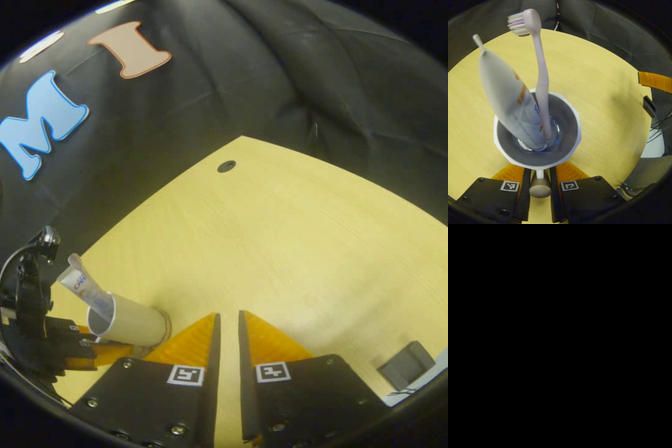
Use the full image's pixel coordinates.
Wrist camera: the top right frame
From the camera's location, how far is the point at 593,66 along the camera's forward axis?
1.000 ft

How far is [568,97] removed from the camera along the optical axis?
25.0 cm

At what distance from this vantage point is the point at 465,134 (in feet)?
0.564

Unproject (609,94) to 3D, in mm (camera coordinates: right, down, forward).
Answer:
(160, -61, 280)

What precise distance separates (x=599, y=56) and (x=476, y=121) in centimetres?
51.4

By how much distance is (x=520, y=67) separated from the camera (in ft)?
0.847

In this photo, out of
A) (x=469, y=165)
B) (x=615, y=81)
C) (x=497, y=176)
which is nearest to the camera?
(x=497, y=176)

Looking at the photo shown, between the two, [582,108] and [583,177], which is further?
[582,108]

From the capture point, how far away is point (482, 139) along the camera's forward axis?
0.596ft

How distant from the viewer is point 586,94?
263 millimetres

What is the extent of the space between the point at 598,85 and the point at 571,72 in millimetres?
97

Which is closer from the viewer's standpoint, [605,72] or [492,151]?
[492,151]

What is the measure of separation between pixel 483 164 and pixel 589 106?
13.04 inches

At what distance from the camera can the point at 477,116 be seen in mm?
196

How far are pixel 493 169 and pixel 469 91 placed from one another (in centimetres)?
28.2

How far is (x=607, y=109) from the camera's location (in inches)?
10.35

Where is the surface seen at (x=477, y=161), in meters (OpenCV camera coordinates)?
(-0.207, 0.153, 0.158)
